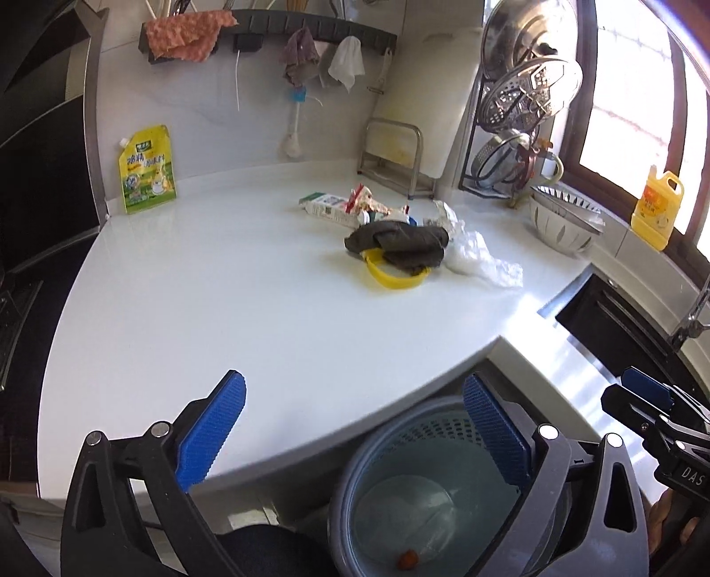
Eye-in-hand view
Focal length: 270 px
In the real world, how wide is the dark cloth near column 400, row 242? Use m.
Probably around 0.056 m.
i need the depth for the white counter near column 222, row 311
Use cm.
It's 24.6 cm away.
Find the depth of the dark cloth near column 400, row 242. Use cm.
The camera is 30.7 cm from the dark cloth near column 400, row 242.
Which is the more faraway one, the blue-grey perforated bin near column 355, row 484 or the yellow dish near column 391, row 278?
Farther: the yellow dish
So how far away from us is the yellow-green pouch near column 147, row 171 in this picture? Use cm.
I'd estimate 40.3 cm.
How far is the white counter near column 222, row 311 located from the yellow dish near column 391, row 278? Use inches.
Looks like 7.2 in.
